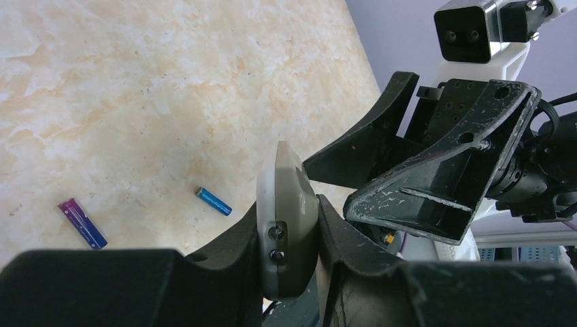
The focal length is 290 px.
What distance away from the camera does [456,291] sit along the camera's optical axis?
3.2 cm

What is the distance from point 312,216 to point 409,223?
10.0cm

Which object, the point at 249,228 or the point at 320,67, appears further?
the point at 320,67

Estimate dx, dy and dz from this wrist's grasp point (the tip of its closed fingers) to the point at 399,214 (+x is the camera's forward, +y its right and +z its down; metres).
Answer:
(0.024, 0.063, 0.011)

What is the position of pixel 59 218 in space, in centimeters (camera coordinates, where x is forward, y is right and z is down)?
(21.3, -17.2, 4.0)

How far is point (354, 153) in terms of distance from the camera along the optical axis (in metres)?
0.223

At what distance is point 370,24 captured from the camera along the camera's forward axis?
71.7 centimetres

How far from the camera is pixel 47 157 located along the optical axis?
21.6cm

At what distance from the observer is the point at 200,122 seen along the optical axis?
1.056 feet

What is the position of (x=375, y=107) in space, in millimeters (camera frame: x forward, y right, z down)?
(234, 65, -44)

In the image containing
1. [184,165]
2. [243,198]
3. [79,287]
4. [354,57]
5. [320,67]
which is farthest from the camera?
[354,57]

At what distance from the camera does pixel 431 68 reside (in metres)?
0.680

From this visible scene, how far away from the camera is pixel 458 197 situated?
0.181 metres

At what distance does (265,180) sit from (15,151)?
0.213 metres

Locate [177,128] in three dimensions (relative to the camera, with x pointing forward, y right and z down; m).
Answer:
(0.300, -0.118, -0.036)

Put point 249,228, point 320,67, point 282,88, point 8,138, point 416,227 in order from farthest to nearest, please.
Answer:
point 320,67 → point 282,88 → point 8,138 → point 416,227 → point 249,228

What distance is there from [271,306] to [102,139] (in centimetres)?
24.6

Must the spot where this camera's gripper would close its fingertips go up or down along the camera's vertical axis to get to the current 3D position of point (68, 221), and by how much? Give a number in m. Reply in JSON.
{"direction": "down", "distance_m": 0.024}

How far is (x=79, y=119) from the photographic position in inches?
9.31

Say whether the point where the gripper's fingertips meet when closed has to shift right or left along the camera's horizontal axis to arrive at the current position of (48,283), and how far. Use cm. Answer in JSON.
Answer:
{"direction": "left", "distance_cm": 2.6}

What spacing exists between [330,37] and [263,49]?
22.2 centimetres

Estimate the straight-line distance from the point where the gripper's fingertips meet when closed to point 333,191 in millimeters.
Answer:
335

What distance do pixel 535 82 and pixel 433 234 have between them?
0.610 meters

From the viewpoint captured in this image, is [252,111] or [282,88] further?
[282,88]

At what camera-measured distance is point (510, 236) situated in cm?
73.7

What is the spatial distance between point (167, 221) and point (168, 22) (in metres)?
0.213

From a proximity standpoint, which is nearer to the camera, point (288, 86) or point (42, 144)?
point (42, 144)
